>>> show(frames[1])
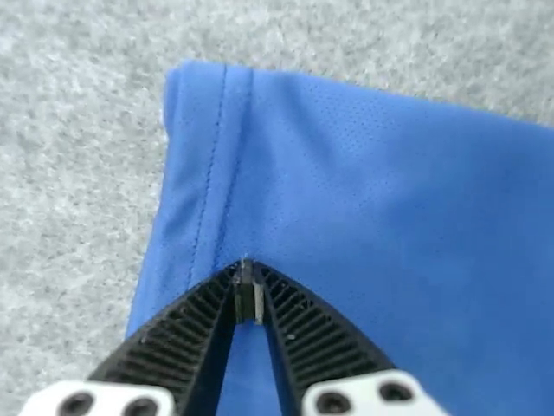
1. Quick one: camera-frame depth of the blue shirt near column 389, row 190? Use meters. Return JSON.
{"answer_m": 0.121}
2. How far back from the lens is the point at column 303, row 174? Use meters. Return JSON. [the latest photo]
{"answer_m": 0.121}
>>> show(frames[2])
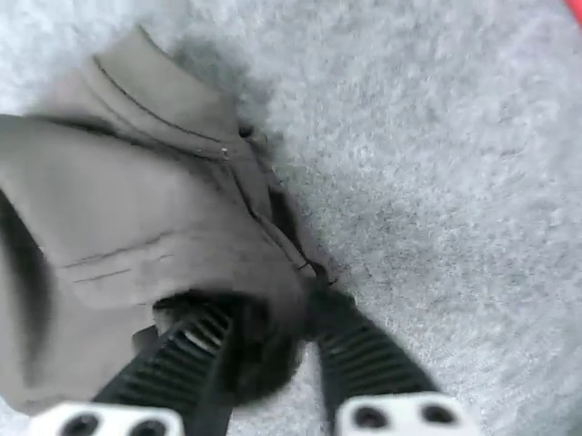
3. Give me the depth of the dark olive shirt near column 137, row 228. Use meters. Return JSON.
{"answer_m": 0.143}
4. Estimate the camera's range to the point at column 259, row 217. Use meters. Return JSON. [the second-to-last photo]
{"answer_m": 0.123}
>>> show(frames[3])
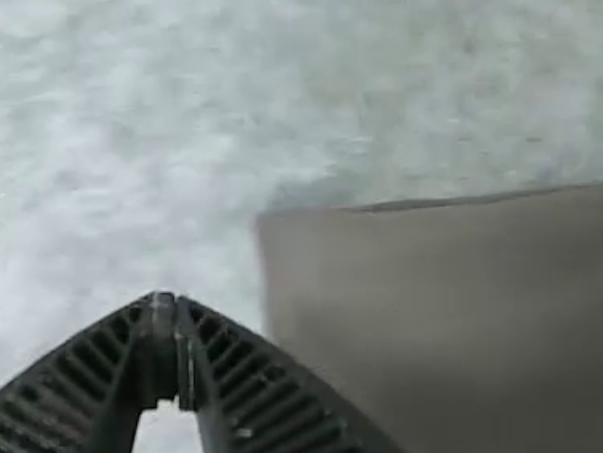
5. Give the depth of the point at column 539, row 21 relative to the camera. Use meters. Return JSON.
{"answer_m": 0.183}
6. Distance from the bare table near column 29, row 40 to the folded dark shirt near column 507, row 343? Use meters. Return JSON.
{"answer_m": 0.144}
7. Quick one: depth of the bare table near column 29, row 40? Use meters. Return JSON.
{"answer_m": 0.170}
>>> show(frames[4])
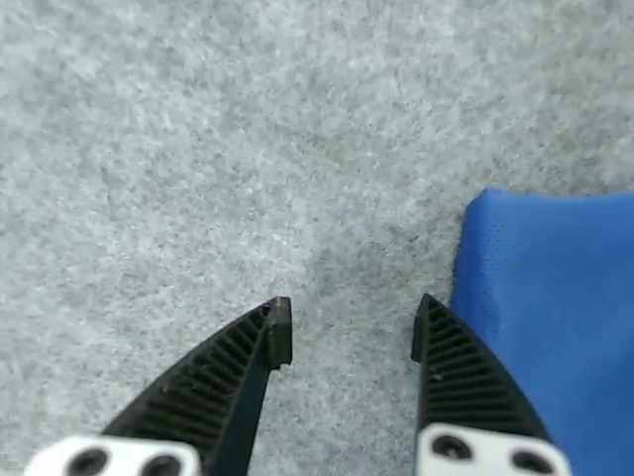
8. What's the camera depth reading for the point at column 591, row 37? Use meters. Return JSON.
{"answer_m": 0.126}
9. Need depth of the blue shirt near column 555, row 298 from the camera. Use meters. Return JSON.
{"answer_m": 0.135}
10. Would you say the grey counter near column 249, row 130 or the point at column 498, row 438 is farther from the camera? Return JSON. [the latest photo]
{"answer": "grey counter near column 249, row 130"}
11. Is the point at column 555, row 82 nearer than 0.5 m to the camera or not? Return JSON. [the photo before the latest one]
{"answer": true}
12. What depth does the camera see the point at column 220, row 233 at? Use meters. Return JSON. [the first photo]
{"answer_m": 0.122}
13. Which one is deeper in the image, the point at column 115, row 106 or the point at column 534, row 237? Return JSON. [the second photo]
{"answer": "point at column 534, row 237"}
